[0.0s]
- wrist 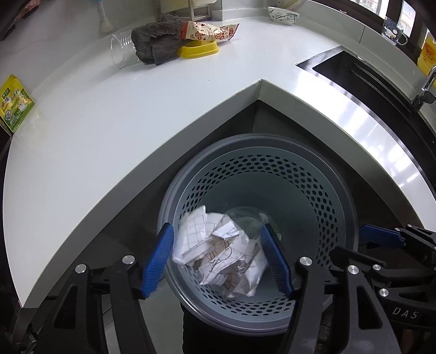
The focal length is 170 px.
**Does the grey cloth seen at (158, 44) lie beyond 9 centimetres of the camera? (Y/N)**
Y

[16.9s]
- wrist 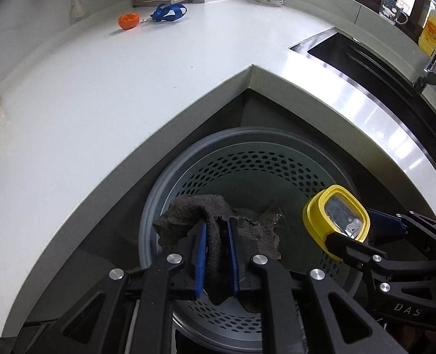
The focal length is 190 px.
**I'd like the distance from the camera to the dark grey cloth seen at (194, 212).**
about 13.6 centimetres

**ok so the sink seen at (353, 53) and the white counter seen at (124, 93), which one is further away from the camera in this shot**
the sink

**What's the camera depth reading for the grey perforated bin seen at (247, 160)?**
about 26.8 centimetres

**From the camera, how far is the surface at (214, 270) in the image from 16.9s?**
about 10.0 centimetres

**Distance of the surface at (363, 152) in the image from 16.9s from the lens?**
about 16.3 centimetres

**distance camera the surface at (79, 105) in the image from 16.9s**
about 15.4 centimetres

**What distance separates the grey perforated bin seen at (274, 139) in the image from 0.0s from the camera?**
about 23.1 centimetres

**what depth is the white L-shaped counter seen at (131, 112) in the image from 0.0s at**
about 17.7 centimetres

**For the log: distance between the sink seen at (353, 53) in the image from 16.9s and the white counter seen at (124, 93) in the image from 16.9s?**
about 62.6 centimetres

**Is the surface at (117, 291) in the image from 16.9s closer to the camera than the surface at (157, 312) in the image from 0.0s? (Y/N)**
Y

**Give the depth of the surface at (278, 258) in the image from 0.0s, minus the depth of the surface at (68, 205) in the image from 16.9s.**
-2.7 centimetres

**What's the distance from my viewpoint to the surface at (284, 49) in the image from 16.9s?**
about 21.5 centimetres

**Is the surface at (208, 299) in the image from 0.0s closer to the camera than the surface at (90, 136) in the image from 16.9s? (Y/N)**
N

